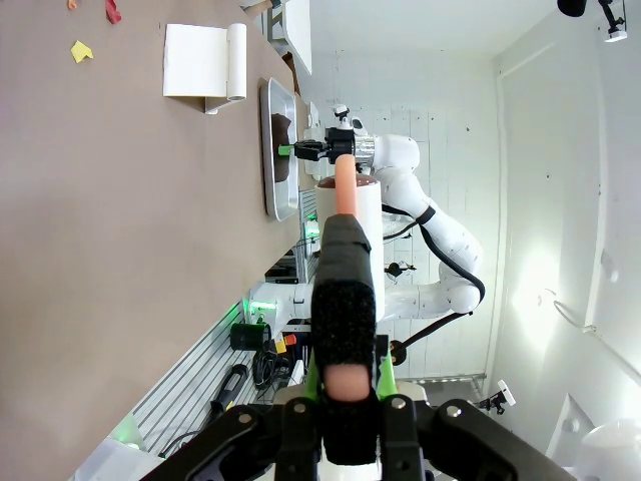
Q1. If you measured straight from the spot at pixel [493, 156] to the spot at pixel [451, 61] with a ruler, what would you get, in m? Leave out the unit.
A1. 1.21

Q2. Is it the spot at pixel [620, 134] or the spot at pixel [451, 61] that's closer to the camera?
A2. spot at pixel [620, 134]

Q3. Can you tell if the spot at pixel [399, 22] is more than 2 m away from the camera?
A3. Yes

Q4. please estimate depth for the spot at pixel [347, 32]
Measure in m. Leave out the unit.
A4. 3.48

